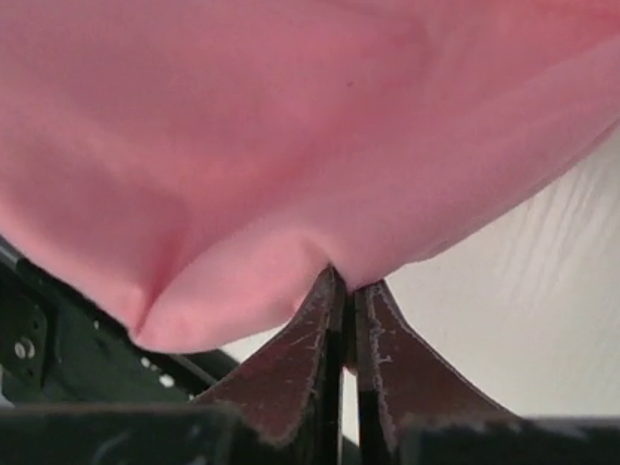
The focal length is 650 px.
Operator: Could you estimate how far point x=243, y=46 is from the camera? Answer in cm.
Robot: approx. 20.9 cm
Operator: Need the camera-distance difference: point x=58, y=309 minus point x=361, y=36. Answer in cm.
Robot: approx. 22.0 cm
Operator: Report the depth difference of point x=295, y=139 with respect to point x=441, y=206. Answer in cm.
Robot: approx. 5.2 cm
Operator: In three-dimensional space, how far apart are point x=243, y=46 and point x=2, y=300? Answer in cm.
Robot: approx. 32.5 cm
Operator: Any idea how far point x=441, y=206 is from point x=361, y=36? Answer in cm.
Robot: approx. 9.1 cm
